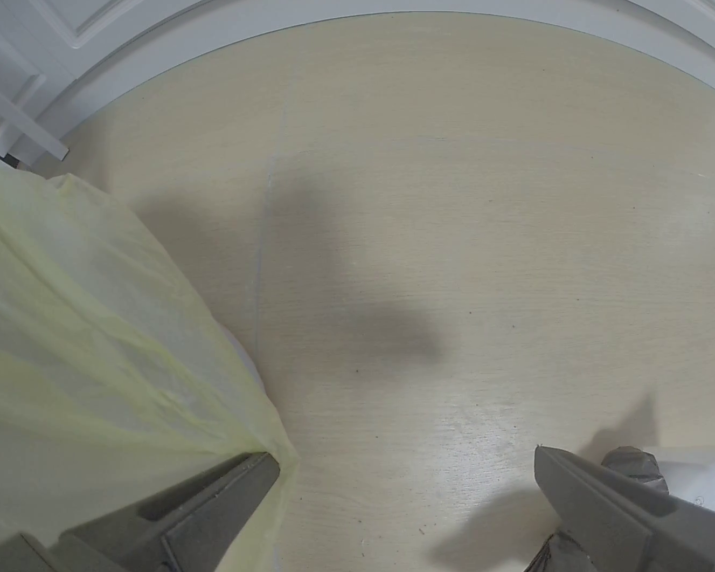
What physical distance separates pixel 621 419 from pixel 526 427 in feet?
0.278

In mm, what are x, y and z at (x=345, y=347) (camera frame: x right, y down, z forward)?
(-9, 44, 198)

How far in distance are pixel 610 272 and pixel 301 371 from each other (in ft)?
0.848

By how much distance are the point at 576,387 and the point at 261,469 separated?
8.12 inches

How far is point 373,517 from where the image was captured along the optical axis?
160 mm

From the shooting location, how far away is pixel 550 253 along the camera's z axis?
18.5 centimetres

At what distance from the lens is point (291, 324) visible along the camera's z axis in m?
0.210

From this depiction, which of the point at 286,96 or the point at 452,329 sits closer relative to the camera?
the point at 452,329

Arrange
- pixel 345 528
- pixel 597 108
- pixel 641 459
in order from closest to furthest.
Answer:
1. pixel 641 459
2. pixel 345 528
3. pixel 597 108

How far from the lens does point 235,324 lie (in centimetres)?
21.9

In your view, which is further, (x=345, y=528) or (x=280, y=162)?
(x=280, y=162)

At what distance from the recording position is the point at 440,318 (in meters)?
0.190

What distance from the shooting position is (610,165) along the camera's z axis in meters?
0.194

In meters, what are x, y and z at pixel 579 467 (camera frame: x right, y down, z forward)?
(0.062, 0.051, 0.054)

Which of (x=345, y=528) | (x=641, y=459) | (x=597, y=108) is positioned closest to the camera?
(x=641, y=459)

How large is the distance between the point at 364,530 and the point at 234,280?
0.220 metres

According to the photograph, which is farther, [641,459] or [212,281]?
[212,281]

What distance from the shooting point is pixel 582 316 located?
0.168 metres

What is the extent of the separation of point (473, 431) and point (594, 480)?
0.129 metres

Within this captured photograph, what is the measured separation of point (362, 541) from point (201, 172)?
14.23 inches

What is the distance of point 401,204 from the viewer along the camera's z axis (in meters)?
0.218

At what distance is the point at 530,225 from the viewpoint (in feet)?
0.636

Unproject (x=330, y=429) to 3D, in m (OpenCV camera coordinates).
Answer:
(-0.021, 0.101, 0.185)
